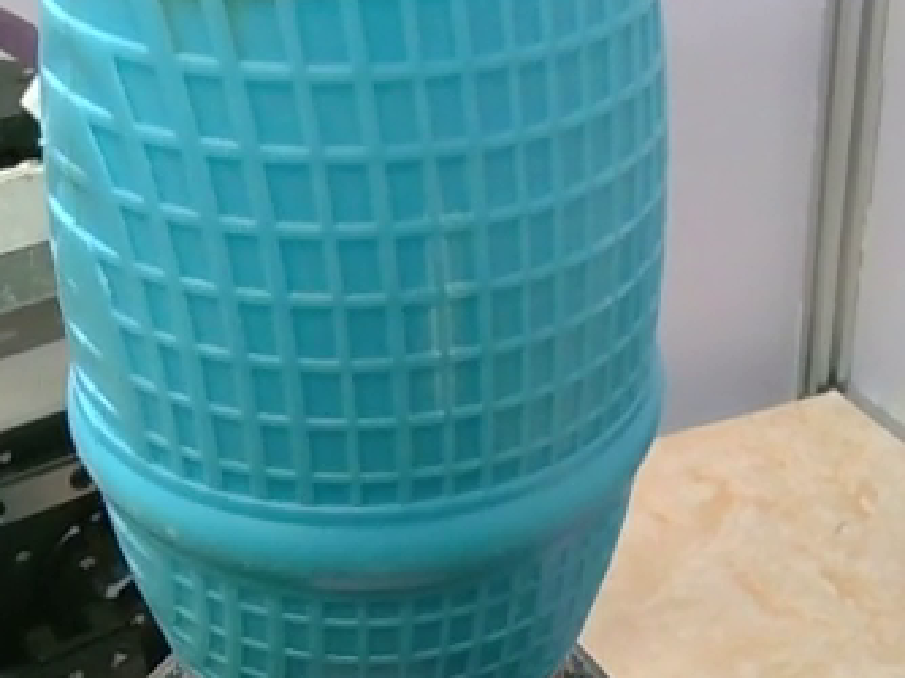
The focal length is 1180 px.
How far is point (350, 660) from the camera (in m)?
0.083
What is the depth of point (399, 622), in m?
0.080
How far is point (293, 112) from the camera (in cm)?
6.0
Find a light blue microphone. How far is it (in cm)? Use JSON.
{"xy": [353, 9], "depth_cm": 5.8}
